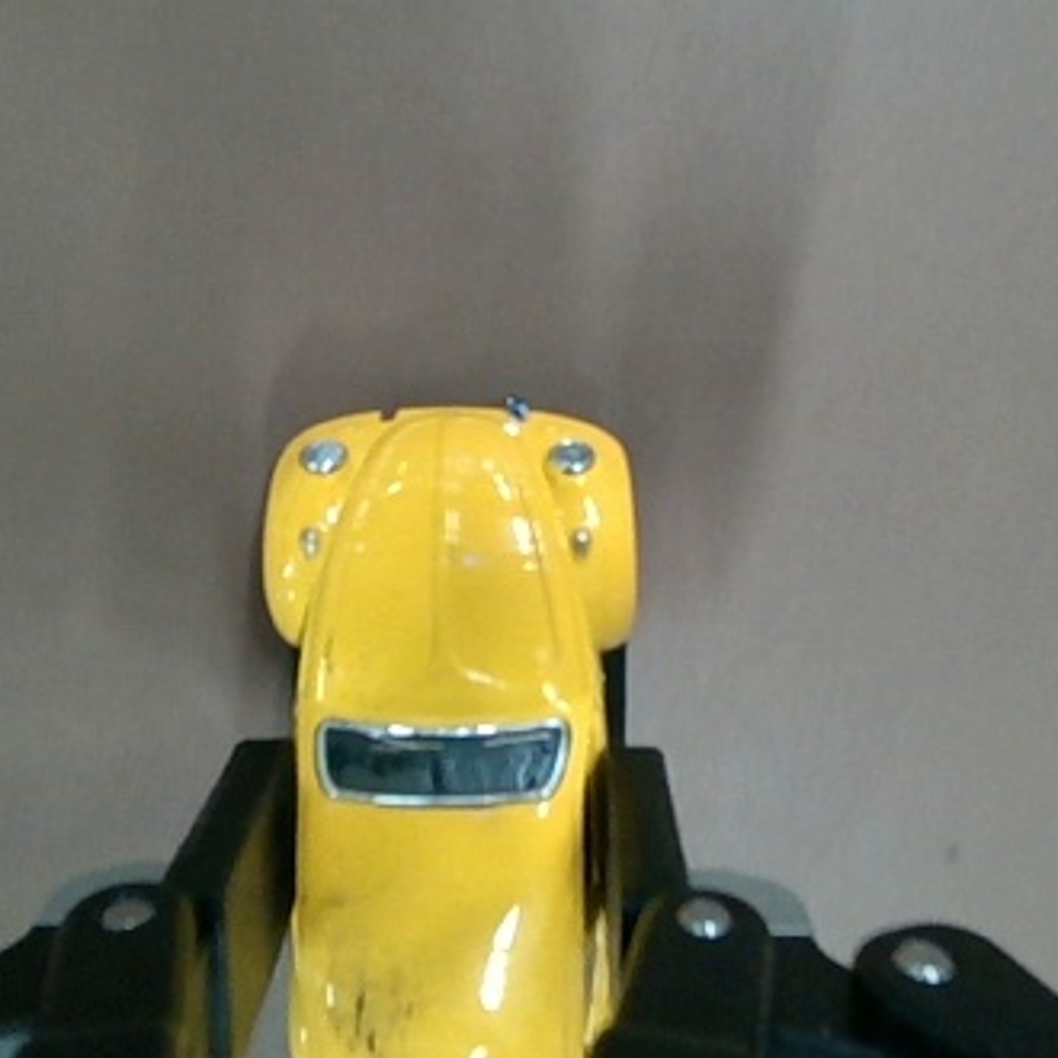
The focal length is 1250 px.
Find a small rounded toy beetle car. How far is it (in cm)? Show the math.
Pixel: (444, 796)
Endpoints: (296, 766), (594, 766)
Apparent size = 594 − 296 = 298 px
Real size ≈ 3.6 cm
Depth = focal length × real size ÷ apparent size = 1250 × 3.6 ÷ 298 = 15.1 cm
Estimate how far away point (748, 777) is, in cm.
17.8
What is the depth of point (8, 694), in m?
0.173
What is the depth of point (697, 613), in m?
0.174
